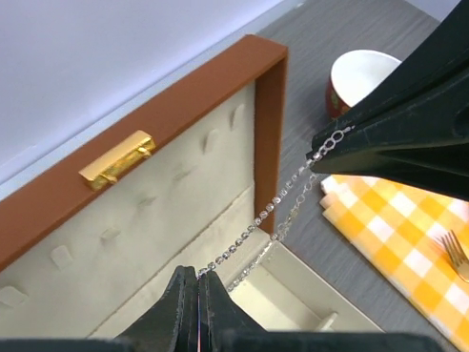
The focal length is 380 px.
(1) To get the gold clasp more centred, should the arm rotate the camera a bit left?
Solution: Yes
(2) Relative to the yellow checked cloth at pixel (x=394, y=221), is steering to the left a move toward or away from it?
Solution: Away from
